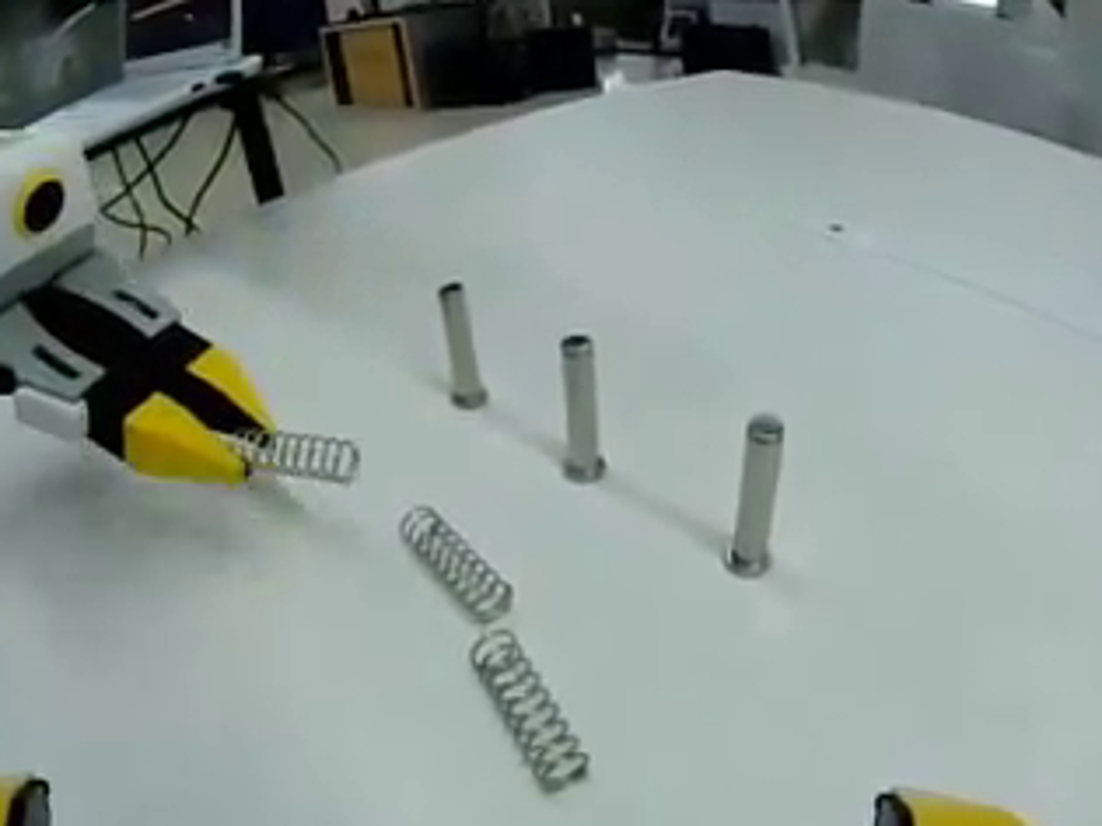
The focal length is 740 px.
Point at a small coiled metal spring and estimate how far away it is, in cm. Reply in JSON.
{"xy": [271, 453], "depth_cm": 27.0}
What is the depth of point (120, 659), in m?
0.249
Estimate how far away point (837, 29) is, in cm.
174.2
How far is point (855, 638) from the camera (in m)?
0.207
